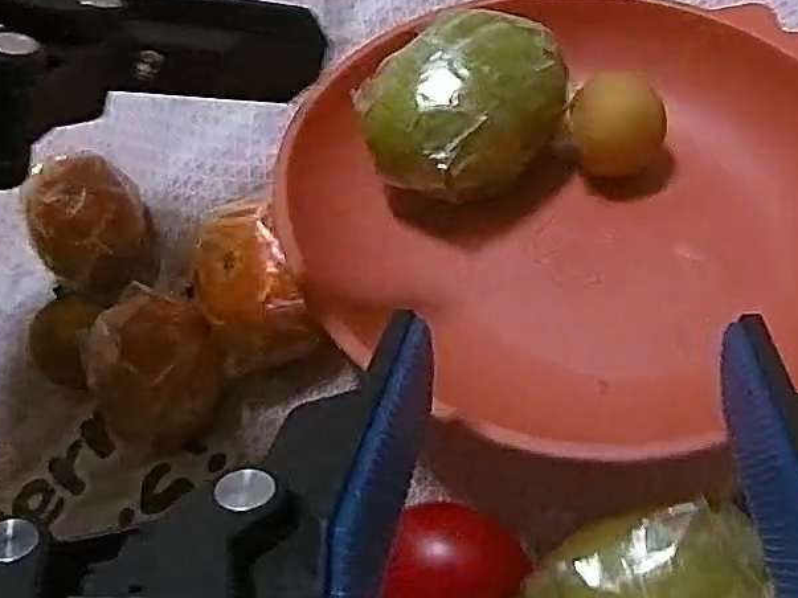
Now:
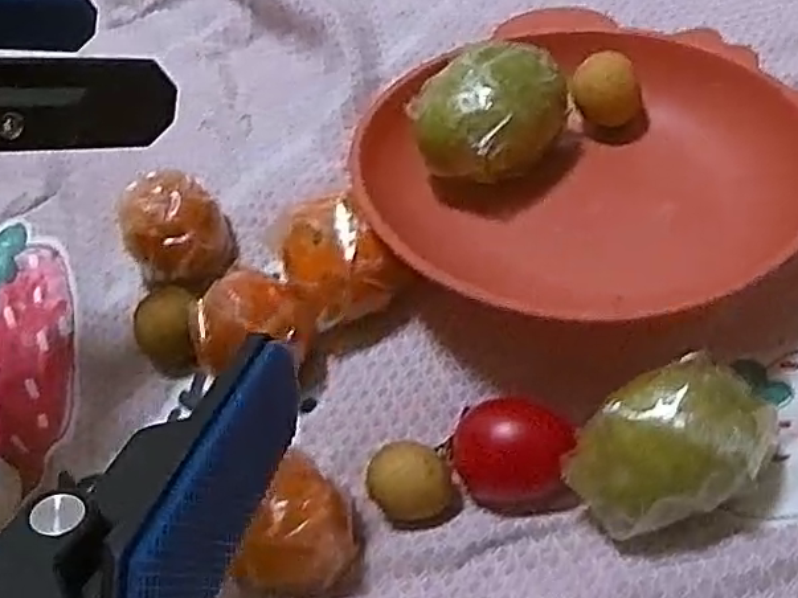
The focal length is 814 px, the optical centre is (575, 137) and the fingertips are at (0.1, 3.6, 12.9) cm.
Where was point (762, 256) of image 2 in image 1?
out of view
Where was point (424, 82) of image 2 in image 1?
[383, 59]
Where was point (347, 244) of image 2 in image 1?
[264, 275]
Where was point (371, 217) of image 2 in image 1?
[290, 246]
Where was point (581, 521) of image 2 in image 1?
out of view
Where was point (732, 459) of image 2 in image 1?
out of view
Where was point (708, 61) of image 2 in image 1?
[759, 54]
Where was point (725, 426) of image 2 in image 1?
out of view
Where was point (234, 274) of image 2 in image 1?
[133, 296]
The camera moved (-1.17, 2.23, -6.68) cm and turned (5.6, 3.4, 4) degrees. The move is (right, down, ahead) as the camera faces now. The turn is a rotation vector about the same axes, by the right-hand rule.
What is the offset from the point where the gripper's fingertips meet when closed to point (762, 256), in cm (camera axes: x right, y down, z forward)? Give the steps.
In image 1: out of view, so can't triangulate
Depth by eye ~ 22.3 cm
Right of the camera ~ 5.3 cm
Down from the camera ~ 3.3 cm
Offset = (right, down, depth) - fingertips = (5.3, 3.3, 22.3) - (0.1, 3.6, 12.9) = (5.2, -0.3, 9.4) cm
Is that point where the fingertips would close? no
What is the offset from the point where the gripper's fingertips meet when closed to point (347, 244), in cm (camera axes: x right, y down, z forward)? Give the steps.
In image 1: (264, 275)
Lens distortion: noticeable, but triangulation still works here
With the camera's turn undone = (264, 275) rotated by (-5.6, -3.4, -4) degrees = (213, 387)
Parallax in y = 387 - 244 = 143 px
Pixels from centre = 387 - 137 = 250 px
Depth = (focal length * move down - pixels from centre * move ahead) / parallax = (814 * 2.23 - 250 * (-6.68)) / 143 = (1815.22 - (-1670)) / 143 = 3485.22 / 143 = 24.4 cm
Right of the camera ~ -7.1 cm
Down from the camera ~ 3.3 cm
Offset = (right, down, depth) - fingertips = (-7.1, 3.3, 24.4) - (0.1, 3.6, 12.9) = (-7.2, -0.3, 11.5) cm
Is that point where the fingertips would close? no
